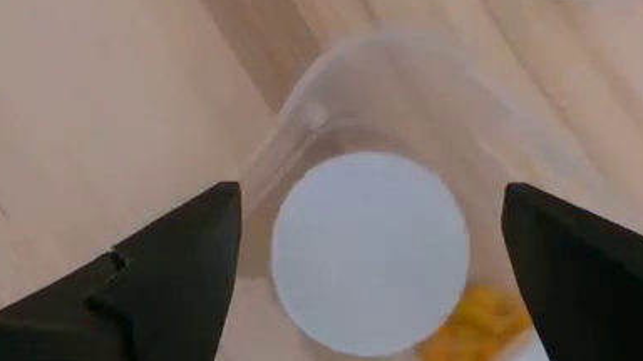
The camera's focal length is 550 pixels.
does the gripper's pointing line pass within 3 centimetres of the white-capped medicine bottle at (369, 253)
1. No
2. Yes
2
